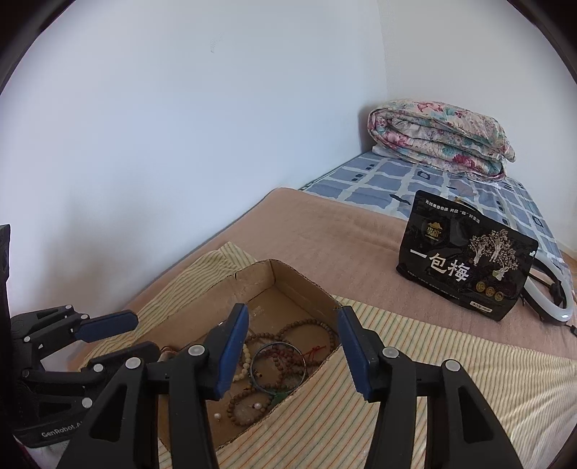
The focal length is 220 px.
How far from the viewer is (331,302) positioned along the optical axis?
26.1cm

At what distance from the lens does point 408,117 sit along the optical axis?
0.757m

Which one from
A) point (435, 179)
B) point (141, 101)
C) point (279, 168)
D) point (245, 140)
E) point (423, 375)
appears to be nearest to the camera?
point (423, 375)

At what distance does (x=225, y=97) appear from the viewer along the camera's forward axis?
393mm

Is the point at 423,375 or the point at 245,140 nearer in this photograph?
the point at 423,375

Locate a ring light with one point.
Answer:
(552, 299)

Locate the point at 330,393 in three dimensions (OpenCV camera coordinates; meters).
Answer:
(0.048, 0.170, 0.224)

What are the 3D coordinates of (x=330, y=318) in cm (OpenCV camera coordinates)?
(5.2, 8.8, 27.7)

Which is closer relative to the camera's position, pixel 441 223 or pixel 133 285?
pixel 441 223

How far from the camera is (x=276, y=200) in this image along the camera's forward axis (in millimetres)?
589

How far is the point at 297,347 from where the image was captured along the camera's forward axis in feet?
0.888

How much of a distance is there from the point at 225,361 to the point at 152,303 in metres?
0.370

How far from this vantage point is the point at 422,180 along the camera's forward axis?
2.298ft

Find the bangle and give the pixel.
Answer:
[280, 366]

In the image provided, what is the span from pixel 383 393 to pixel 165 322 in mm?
278

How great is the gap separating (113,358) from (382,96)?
153.5 centimetres

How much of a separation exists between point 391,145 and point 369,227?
2.225 feet

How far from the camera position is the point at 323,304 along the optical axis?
278mm

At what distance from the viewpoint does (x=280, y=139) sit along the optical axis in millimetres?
578
